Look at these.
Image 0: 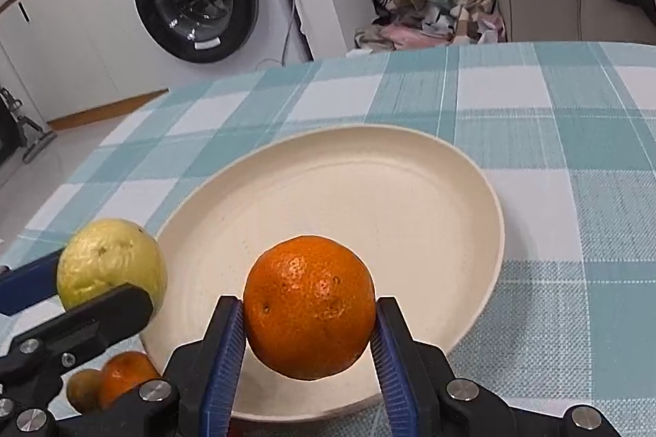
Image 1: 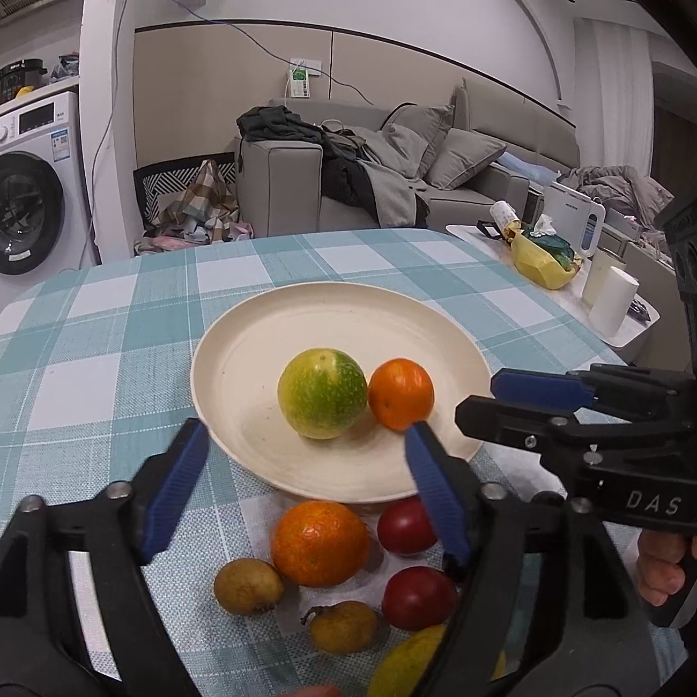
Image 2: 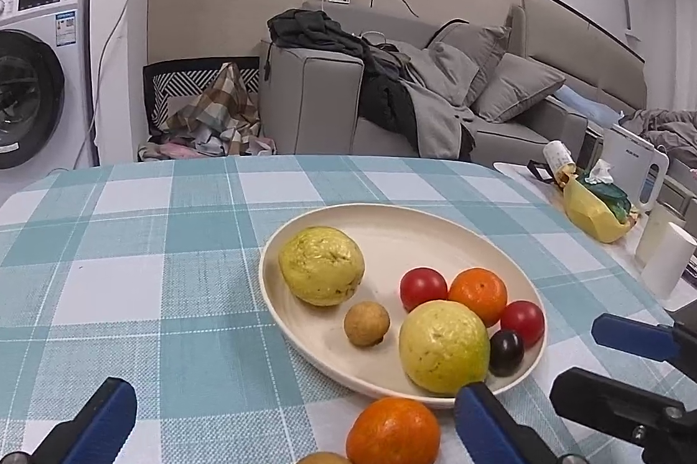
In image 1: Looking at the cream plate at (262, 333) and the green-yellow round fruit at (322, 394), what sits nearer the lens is the green-yellow round fruit.
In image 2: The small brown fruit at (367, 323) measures 0.027 metres across.
